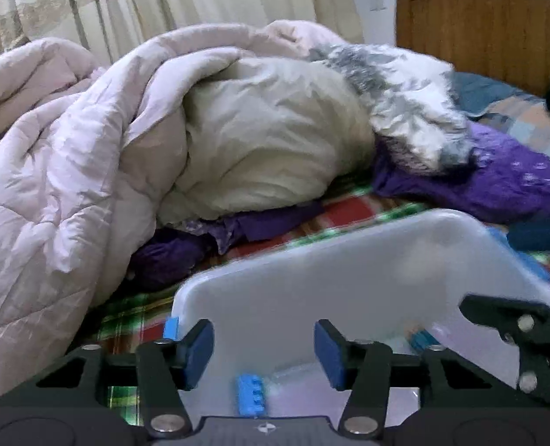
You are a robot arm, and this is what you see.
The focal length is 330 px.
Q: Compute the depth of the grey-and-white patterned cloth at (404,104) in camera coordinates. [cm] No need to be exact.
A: 51 cm
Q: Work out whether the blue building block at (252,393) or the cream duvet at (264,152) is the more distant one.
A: the cream duvet
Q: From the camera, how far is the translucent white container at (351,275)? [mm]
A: 283 mm
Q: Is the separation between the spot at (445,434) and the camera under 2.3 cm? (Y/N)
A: N
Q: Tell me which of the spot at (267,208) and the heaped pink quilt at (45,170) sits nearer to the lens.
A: the heaped pink quilt at (45,170)
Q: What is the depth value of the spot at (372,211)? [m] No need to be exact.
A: 0.55 m
